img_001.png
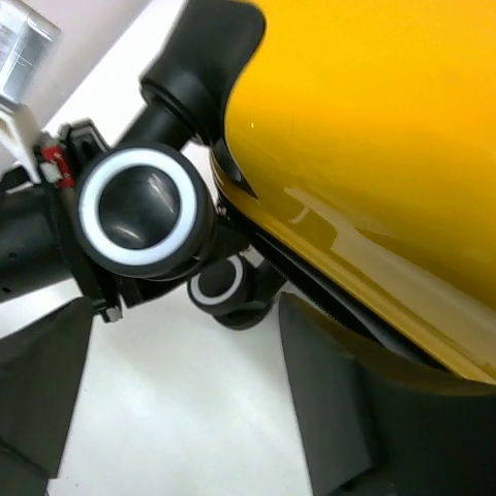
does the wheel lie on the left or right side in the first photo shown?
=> left
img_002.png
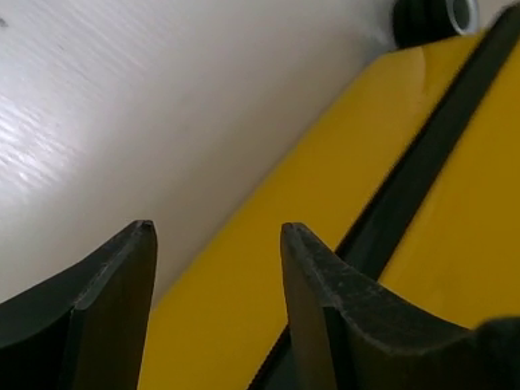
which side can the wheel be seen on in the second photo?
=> right
